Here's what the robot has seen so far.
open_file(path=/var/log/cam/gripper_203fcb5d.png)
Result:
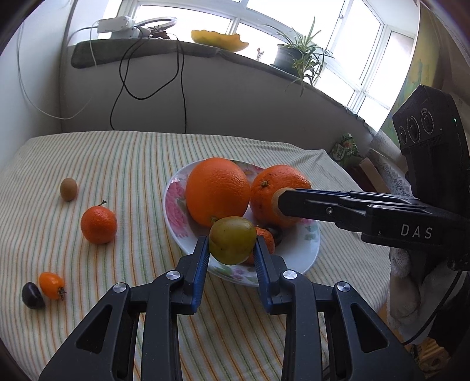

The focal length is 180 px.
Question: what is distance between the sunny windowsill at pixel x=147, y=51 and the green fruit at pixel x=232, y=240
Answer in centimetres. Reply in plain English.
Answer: That's roughly 48.6 cm.

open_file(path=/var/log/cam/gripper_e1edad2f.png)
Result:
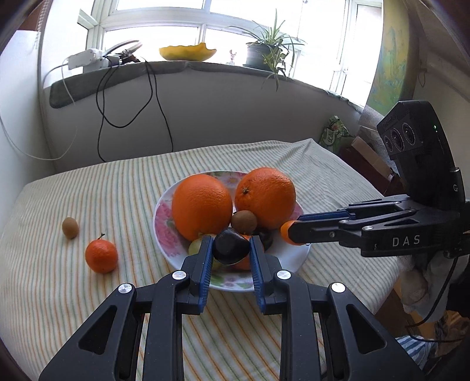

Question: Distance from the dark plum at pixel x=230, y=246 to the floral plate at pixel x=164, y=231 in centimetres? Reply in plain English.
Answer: Straight line: 9.0 cm.

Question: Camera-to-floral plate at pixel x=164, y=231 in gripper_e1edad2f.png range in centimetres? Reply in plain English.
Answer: Maybe 16.7 cm.

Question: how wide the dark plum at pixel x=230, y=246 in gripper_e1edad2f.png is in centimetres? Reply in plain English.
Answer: Maybe 2.2 cm.

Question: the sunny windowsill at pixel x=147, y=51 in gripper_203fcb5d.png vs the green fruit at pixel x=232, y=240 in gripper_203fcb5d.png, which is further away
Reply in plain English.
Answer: Probably the sunny windowsill.

